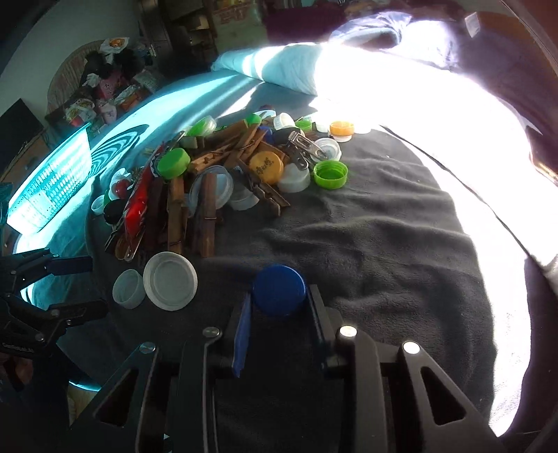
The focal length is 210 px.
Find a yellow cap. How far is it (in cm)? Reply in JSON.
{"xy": [265, 167], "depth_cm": 17.4}
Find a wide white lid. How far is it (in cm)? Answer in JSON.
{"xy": [170, 281], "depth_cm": 13.1}
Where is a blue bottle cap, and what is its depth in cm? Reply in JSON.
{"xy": [279, 289], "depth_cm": 11.1}
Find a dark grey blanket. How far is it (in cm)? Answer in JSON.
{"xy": [383, 250], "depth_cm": 13.2}
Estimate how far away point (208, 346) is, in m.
0.069
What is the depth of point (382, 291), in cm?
11.6
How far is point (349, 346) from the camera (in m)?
0.070
